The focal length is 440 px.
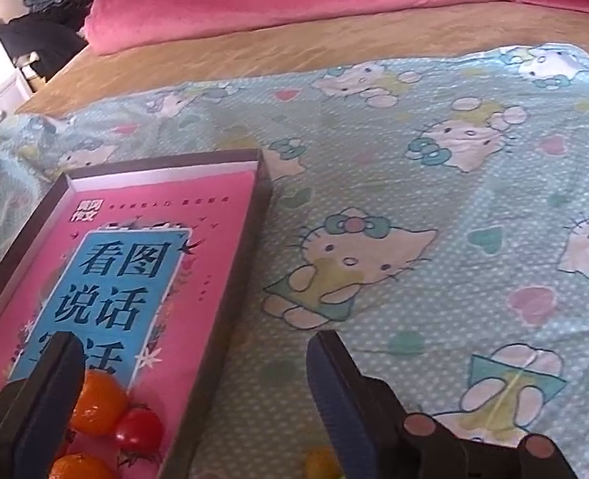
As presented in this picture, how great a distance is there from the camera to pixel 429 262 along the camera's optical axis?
294mm

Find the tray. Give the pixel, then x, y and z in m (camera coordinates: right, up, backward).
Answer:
(240, 276), at (-0.037, -0.025, -0.296)

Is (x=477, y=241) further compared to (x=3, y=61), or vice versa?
(x=3, y=61)

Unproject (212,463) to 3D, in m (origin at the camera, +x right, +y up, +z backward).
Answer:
(-0.041, -0.129, -0.225)

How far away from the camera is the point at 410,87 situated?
0.45 meters

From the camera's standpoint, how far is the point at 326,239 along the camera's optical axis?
33.0cm

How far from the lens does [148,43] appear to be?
2.492 ft

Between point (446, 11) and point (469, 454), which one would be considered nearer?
point (469, 454)

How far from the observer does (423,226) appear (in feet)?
1.05

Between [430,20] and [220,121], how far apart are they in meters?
0.36

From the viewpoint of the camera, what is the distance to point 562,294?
0.25 metres

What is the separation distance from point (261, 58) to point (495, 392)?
511 mm

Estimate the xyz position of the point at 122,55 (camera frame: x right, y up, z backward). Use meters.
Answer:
(-0.323, 0.362, -0.752)

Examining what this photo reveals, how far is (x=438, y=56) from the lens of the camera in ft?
1.59

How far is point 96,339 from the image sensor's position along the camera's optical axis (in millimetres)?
290

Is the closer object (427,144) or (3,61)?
(427,144)

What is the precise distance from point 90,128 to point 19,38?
1271mm

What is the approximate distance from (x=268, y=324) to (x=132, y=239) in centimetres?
15.5
